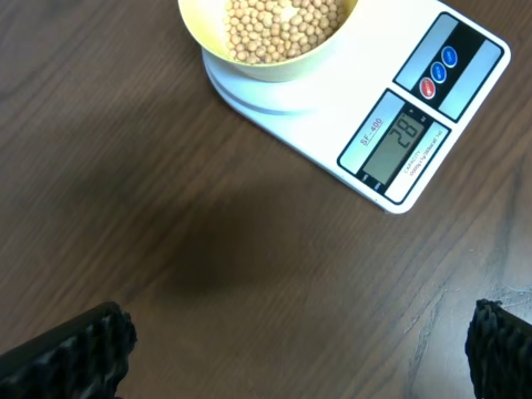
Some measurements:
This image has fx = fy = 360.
### whats the distance to the scale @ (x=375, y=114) from the gripper fingers
Answer in millimeters.
196 millimeters

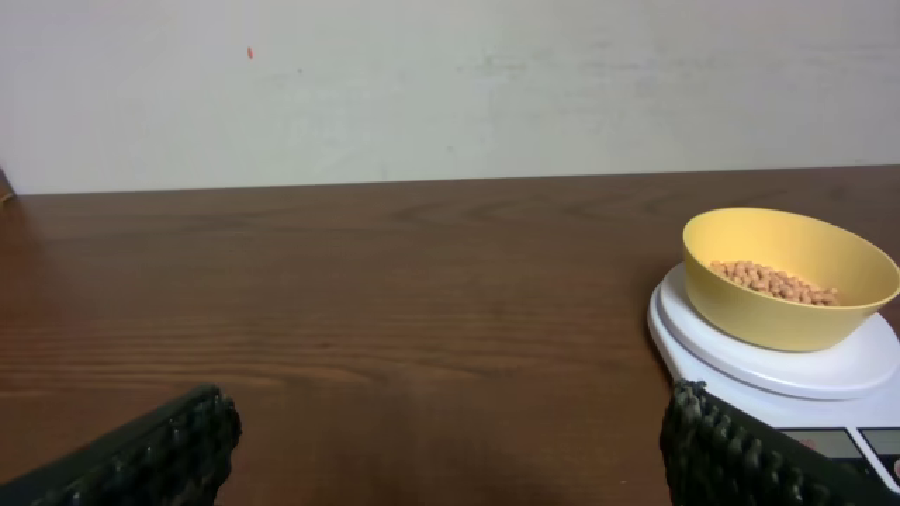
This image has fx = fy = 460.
### whats the distance to the bowl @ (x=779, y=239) from the gripper fingers
Answer in millimeters.
341 millimeters

